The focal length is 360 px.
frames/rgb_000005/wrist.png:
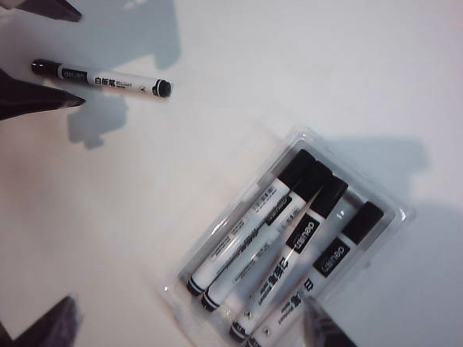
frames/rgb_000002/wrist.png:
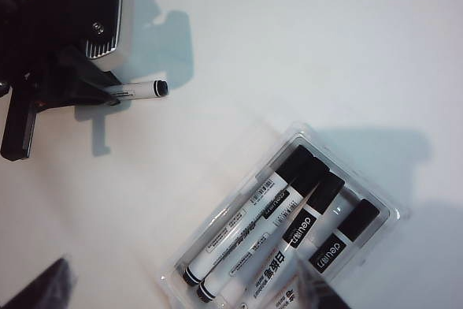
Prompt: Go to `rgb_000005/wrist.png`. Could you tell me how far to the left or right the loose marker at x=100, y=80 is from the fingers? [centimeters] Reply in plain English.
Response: Relative to the jaws, the side-to-side position of the loose marker at x=100, y=80 is 11.0 cm left.

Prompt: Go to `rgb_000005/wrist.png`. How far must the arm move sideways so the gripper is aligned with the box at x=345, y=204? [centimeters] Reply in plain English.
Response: The lateral offset of the box at x=345, y=204 from the gripper fingertips is 10.0 cm right.

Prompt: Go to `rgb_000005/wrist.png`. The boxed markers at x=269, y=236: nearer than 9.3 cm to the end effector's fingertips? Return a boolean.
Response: False

